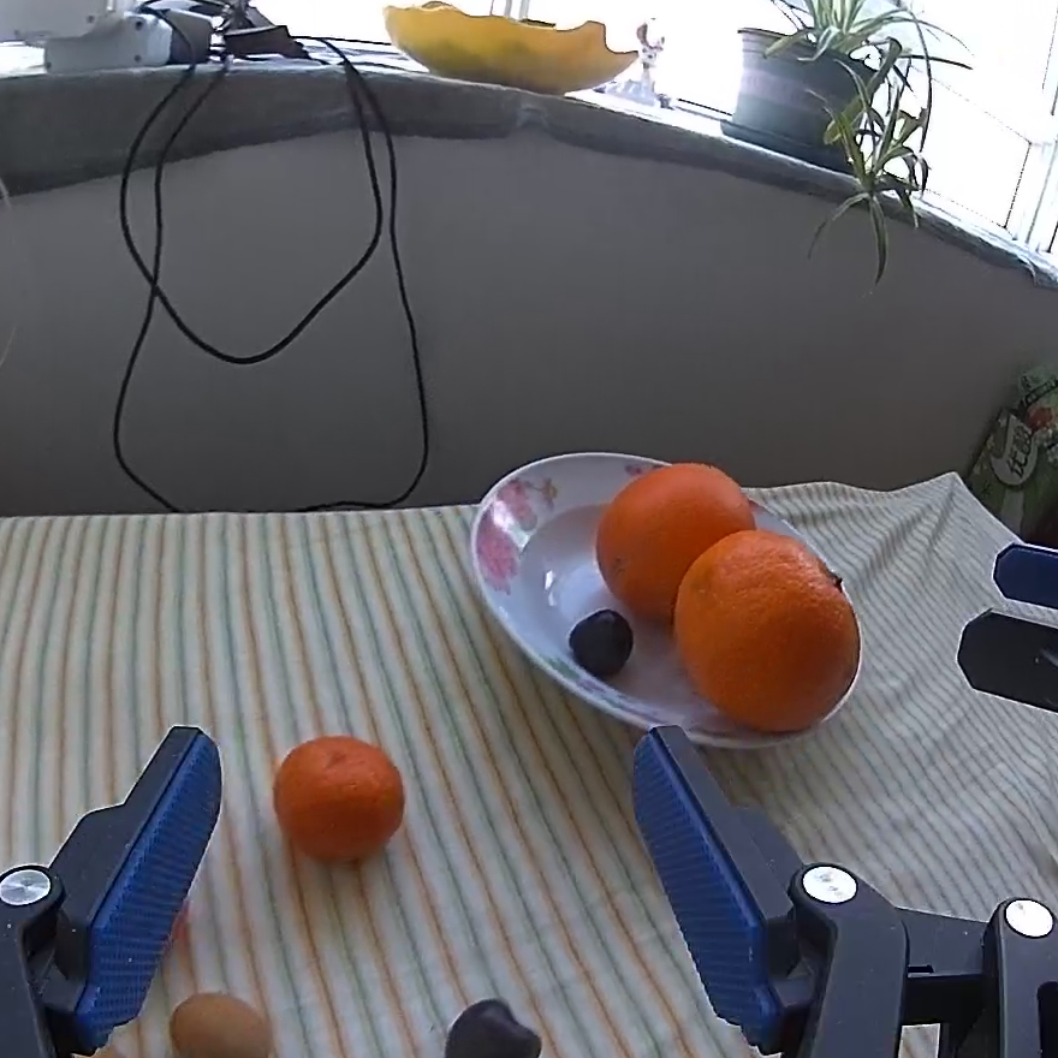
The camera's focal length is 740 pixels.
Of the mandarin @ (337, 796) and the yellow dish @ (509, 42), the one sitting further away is the yellow dish.
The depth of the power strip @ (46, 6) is 34.0 centimetres.
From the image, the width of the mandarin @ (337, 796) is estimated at 3.9 centimetres.
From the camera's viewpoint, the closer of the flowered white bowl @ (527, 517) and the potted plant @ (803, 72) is the flowered white bowl.
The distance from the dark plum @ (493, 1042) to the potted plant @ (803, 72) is 70.3 centimetres.
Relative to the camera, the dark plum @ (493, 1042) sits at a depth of 15.7 centimetres.
